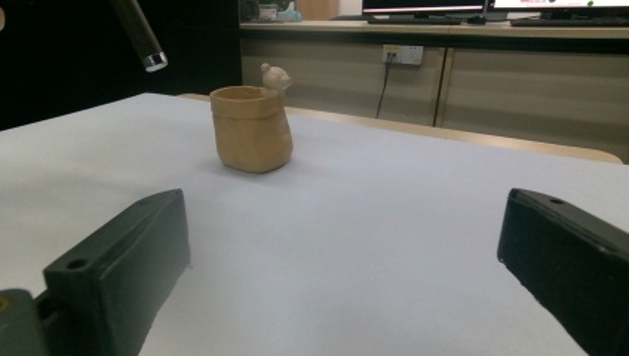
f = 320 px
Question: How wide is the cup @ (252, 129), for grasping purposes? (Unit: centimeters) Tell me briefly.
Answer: It measures about 7.4 centimetres.

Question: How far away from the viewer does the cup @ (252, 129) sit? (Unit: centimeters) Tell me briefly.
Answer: I'd say 31.9 centimetres.

